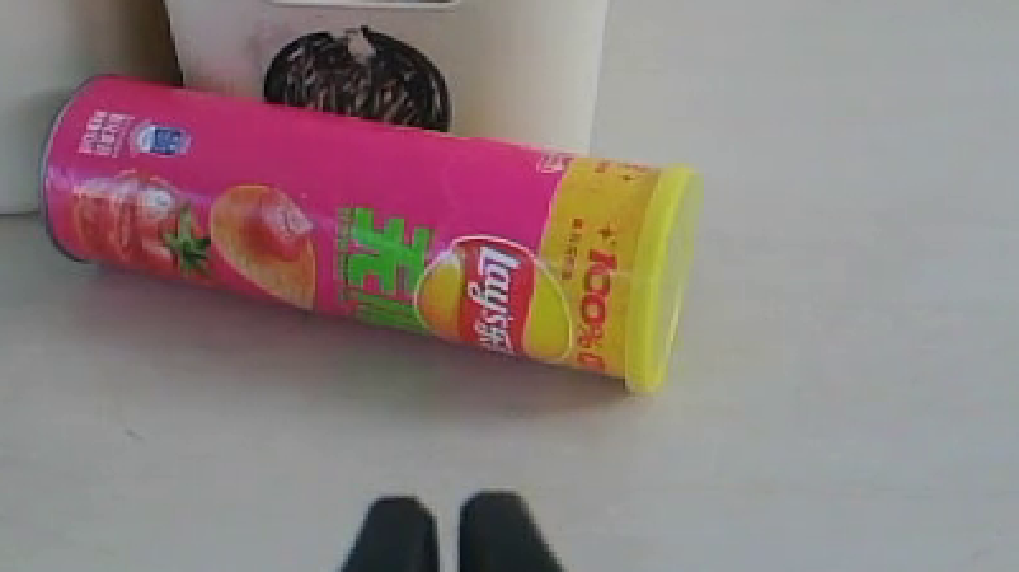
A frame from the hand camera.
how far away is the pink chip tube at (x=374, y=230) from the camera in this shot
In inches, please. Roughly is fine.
15 in.

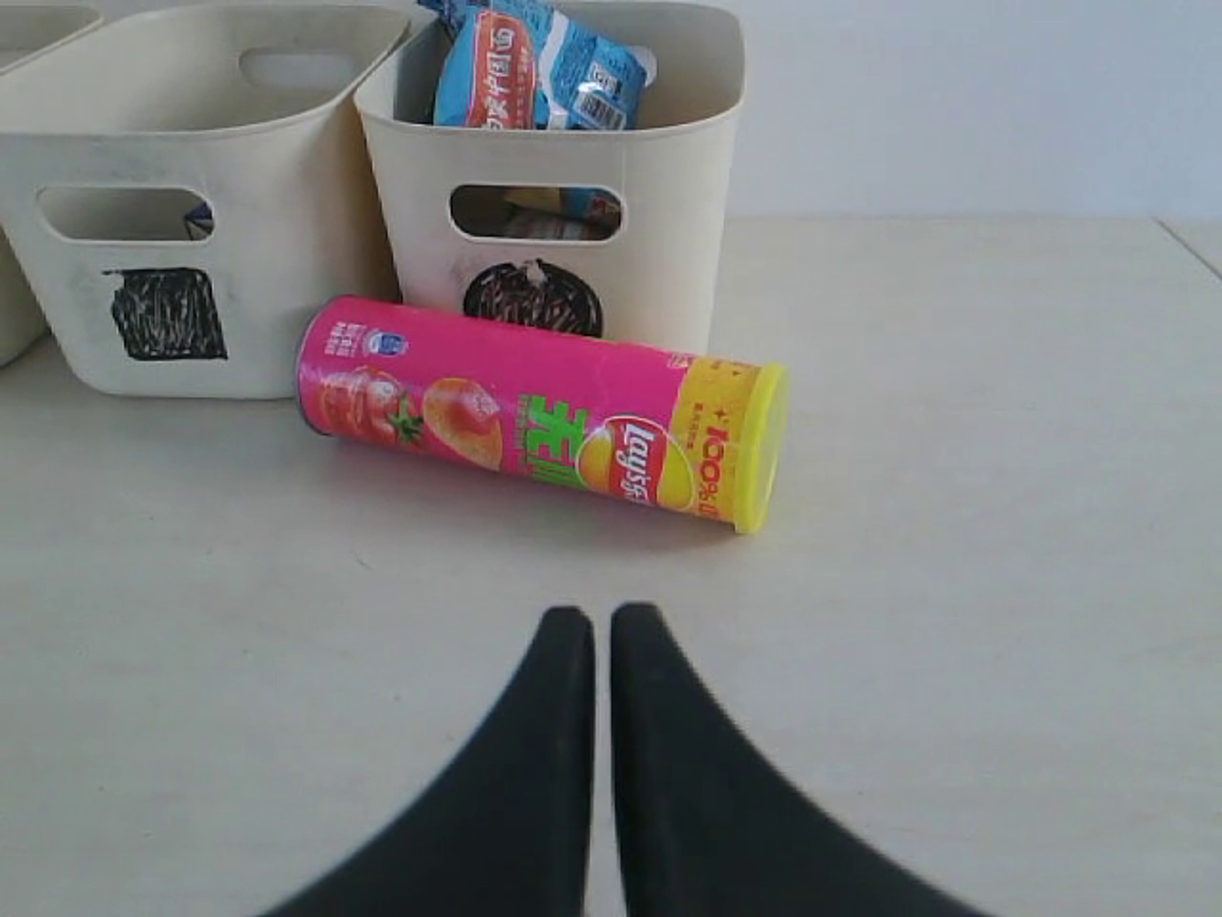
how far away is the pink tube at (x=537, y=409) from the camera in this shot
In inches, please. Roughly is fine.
15 in.

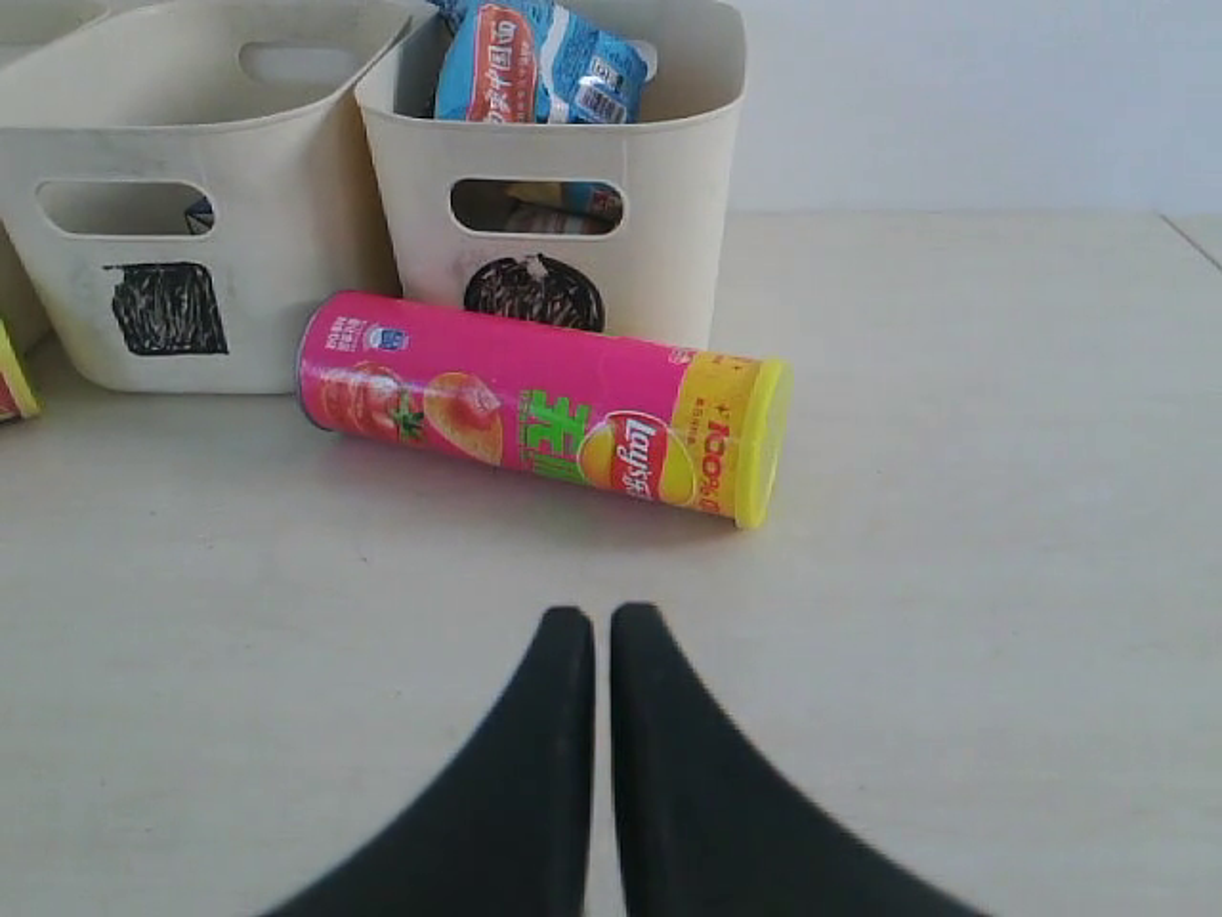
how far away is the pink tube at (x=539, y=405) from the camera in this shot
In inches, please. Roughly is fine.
15 in.

